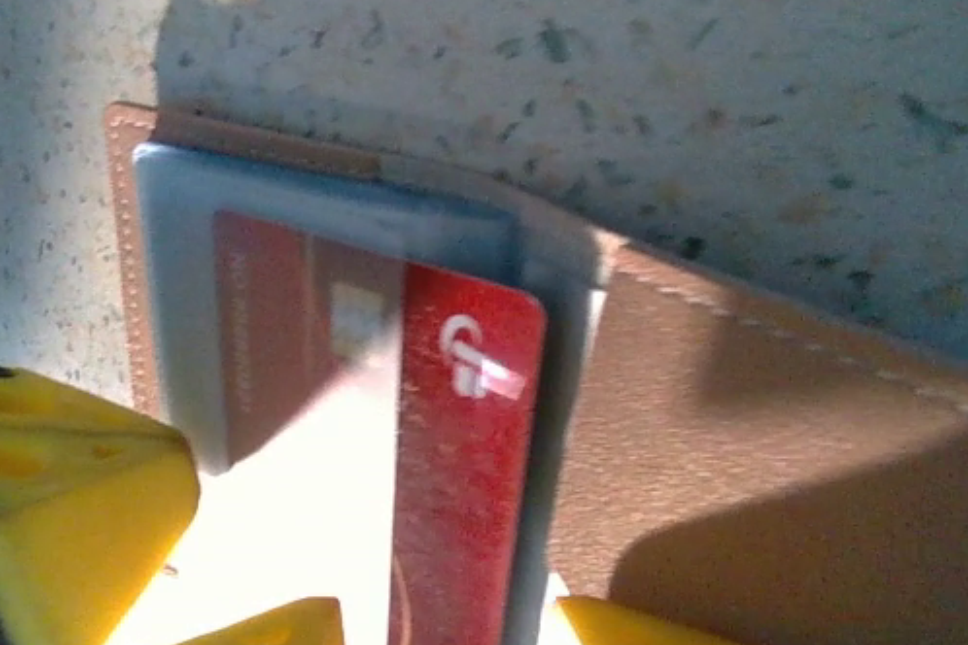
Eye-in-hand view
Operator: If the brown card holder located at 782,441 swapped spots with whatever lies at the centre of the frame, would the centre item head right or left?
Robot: Right
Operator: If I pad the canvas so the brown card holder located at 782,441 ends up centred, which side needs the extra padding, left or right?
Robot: Right
